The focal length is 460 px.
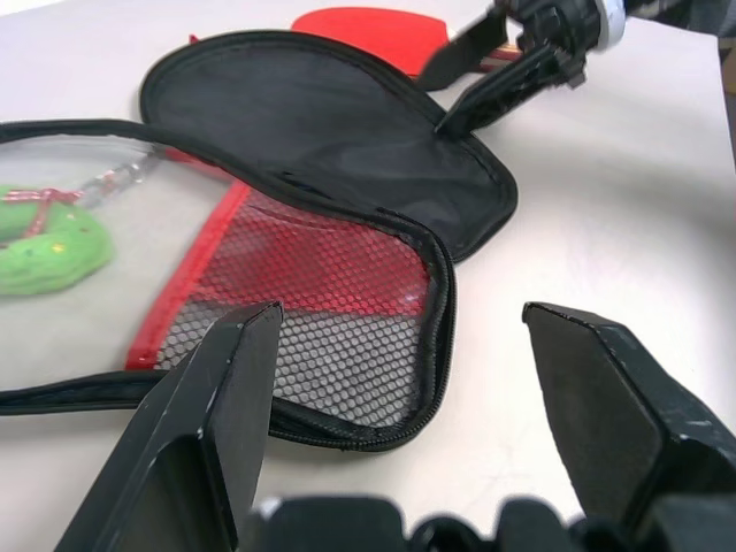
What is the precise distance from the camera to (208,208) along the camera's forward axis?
245 mm

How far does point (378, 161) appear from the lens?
0.923ft

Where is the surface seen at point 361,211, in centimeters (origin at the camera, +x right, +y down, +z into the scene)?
(-0.3, -3.4, 22.9)

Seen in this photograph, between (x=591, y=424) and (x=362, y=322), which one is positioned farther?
(x=362, y=322)

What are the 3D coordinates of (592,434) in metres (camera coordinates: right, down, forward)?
(0.038, 0.026, 0.075)

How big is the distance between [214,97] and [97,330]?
0.629 ft

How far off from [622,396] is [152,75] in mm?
347

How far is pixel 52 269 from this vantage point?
0.195m

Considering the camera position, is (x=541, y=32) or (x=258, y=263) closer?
(x=258, y=263)

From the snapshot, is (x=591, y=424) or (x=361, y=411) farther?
(x=361, y=411)

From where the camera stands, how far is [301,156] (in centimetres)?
27.6

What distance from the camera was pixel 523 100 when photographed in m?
0.278

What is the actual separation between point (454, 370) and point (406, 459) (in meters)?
0.045

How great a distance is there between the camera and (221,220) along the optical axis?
8.71 inches

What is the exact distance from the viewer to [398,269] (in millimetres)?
219

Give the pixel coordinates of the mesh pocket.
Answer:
(335, 334)

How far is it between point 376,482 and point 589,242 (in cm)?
18.7

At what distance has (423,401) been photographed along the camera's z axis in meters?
0.178
